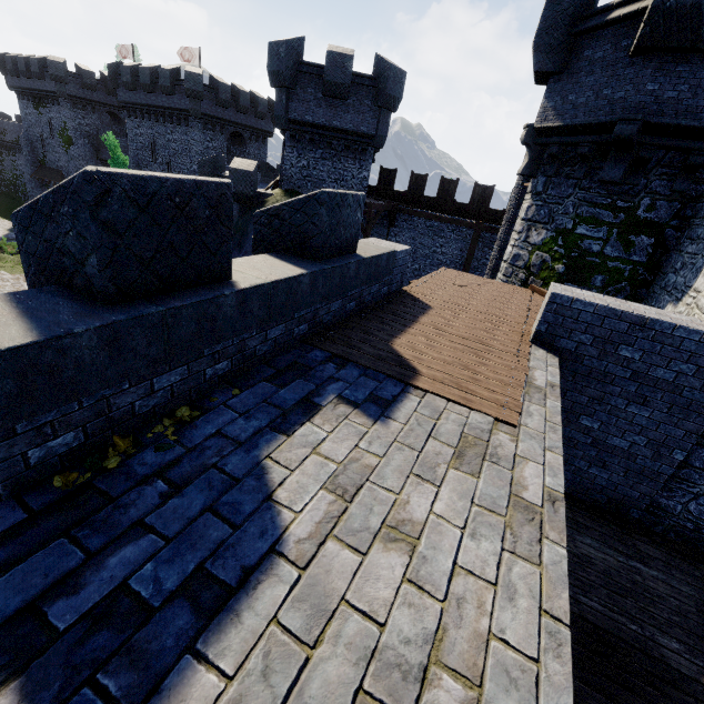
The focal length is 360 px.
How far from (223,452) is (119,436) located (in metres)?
0.80

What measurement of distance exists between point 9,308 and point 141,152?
4301 centimetres

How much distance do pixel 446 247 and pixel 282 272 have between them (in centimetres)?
1877

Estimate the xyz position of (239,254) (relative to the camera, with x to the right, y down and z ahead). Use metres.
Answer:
(-6.34, -5.48, 20.07)

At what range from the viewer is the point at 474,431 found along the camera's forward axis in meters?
3.91

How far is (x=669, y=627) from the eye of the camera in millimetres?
5185

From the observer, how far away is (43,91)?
39090mm

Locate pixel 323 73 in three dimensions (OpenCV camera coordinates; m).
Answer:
(-1.43, -14.14, 18.11)

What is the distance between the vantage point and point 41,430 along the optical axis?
243cm

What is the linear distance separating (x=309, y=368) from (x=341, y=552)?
250 centimetres

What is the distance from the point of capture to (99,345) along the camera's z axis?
2.57 metres

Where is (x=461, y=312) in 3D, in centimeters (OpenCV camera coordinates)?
(236, -85, 764)

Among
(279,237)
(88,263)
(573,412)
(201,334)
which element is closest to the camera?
(88,263)

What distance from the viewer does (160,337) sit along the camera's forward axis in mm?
3004

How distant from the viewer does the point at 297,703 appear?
1.70 metres

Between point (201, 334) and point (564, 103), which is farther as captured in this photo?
point (564, 103)

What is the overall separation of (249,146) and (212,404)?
4180 centimetres

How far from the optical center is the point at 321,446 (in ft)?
10.9

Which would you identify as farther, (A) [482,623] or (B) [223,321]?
(B) [223,321]

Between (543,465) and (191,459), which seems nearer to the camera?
(191,459)

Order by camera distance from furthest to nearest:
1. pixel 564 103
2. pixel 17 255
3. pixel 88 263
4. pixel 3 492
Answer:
pixel 17 255 → pixel 564 103 → pixel 88 263 → pixel 3 492

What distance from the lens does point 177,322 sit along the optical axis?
310 cm

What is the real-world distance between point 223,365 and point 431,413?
2377 millimetres
